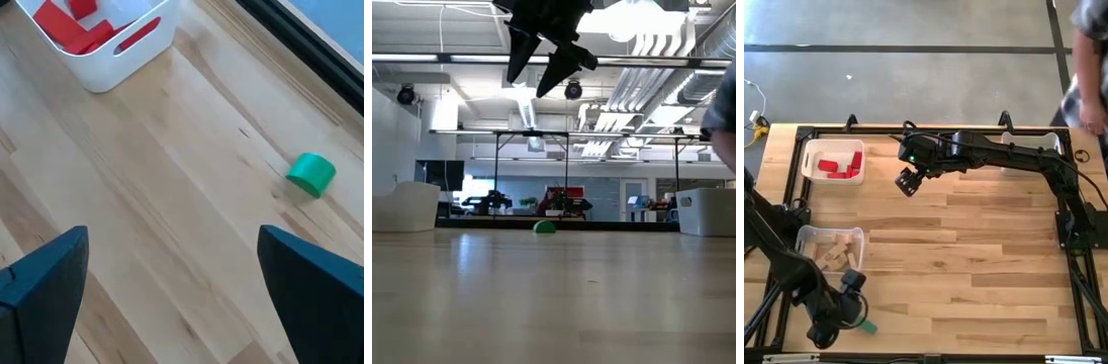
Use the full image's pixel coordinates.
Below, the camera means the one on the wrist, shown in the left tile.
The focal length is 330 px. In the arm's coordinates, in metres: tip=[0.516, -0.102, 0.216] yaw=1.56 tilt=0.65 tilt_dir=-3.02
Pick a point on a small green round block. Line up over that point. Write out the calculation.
Small green round block: pixel (311, 173)
Where the gripper would land: (181, 264)
Error right in the image ≈ 0.127 m
Error up in the image ≈ 0.084 m
Image right, in the arm's axes = (cos(yaw), sin(yaw)) = (cos(1.56), sin(1.56)) = (0.011, 1.000)
Image up, in the arm's axes = (-sin(yaw), cos(yaw)) = (-1.000, 0.011)
Move = error right · image right + error up · image up = 0.127 · (0.011, 1.000) + 0.084 · (-1.000, 0.011) = (-0.083, 0.128) m
Goal = tip + move = (0.516, -0.102) + (-0.083, 0.128) = (0.433, 0.026) m
Length of the move = √((-0.083)² + 0.128²) = 0.153 m
Lined up before the move (within 0.02 m)? 0.153 ≥ 0.02, so no
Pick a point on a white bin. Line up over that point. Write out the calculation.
White bin: pixel (139, 40)
Where the gripper would land: (181, 264)
Error right in the image ≈ -0.034 m
Error up in the image ≈ 0.215 m
Image right, in the arm's axes = (cos(yaw), sin(yaw)) = (cos(1.56), sin(1.56)) = (0.011, 1.000)
Image up, in the arm's axes = (-sin(yaw), cos(yaw)) = (-1.000, 0.011)
Move = error right · image right + error up · image up = -0.034 · (0.011, 1.000) + 0.215 · (-1.000, 0.011) = (-0.215, -0.032) m
Goal = tip + move = (0.516, -0.102) + (-0.215, -0.032) = (0.301, -0.134) m
Length of the move = √((-0.215)² + (-0.032)²) = 0.217 m
Lined up before the move (within 0.02 m)? 0.217 ≥ 0.02, so no
